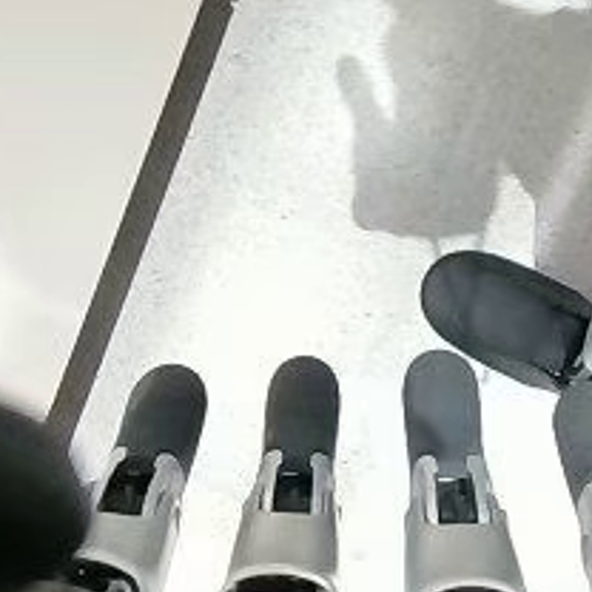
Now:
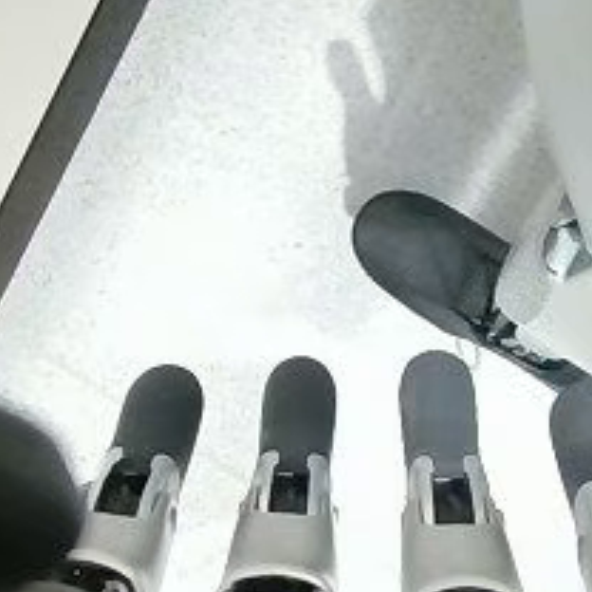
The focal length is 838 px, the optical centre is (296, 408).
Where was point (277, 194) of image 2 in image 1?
[342, 269]
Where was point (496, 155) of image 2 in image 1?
[553, 206]
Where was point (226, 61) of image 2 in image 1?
[279, 148]
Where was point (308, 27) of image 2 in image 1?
[355, 106]
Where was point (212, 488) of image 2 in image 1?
hidden
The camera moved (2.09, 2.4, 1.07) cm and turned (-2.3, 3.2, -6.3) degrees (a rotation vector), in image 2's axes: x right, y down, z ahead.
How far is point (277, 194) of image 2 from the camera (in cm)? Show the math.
In image 1: (342, 269)
Lens distortion: small
Without the rotation = (342, 269) rotated by (2.3, -3.2, 6.3) degrees = (312, 238)
Disparity in y = 238 − 194 = 44 px
Pixels from centre = 238 − 408 = -170 px
Depth = (focal length × move down − pixels from centre × move ahead) / disparity = (838 × 2.4 − (-170) × 1.07) / 44 = (2011.2 − (-181.9)) / 44 = 2193.1 / 44 = 49.8 cm
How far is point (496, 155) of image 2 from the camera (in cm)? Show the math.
In image 1: (553, 206)
Lens distortion: small
Without the rotation = (553, 206) rotated by (2.3, -3.2, 6.3) degrees = (527, 201)
Disparity in y = 201 − 155 = 46 px
Pixels from centre = 201 − 408 = -207 px
Depth = (focal length × move down − pixels from centre × move ahead) / disparity = (838 × 2.4 − (-207) × 1.07) / 46 = (2011.2 − (-221.49)) / 46 = 2232.69 / 46 = 48.5 cm
